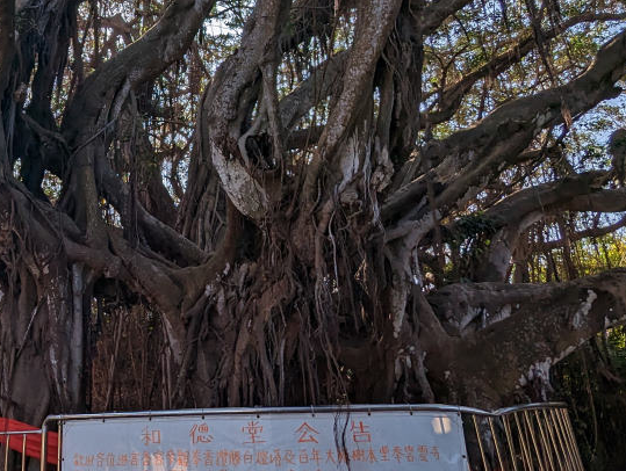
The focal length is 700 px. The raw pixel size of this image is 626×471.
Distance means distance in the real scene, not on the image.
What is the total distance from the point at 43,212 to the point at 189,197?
4.32ft

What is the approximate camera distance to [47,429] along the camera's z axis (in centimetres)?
452

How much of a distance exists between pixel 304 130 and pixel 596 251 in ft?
19.7

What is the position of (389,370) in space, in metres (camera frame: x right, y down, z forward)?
(0.48, 0.91, 5.19)

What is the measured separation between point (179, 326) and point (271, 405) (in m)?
0.90

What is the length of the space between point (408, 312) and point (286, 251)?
110 centimetres

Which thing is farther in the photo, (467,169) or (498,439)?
(467,169)

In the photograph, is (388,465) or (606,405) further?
(606,405)

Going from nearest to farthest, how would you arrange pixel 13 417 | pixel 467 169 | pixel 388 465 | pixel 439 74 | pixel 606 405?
pixel 388 465, pixel 13 417, pixel 467 169, pixel 439 74, pixel 606 405

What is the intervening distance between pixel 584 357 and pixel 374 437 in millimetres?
5984

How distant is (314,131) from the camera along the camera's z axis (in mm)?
5363

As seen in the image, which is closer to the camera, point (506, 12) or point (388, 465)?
point (388, 465)

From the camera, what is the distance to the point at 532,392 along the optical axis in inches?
248

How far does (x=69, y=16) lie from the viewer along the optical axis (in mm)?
5866

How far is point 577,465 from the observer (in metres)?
5.25

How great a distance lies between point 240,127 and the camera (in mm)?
4610

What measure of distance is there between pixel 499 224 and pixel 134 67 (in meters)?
3.69

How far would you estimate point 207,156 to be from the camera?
5.71 metres

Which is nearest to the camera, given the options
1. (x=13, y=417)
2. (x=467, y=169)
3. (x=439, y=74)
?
(x=13, y=417)

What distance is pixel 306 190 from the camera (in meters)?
4.63

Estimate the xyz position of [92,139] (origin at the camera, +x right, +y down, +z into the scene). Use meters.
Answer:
(-1.94, -0.84, 5.91)

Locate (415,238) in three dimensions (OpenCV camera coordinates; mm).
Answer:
(717, -1, 5525)

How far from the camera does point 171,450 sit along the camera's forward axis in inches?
166
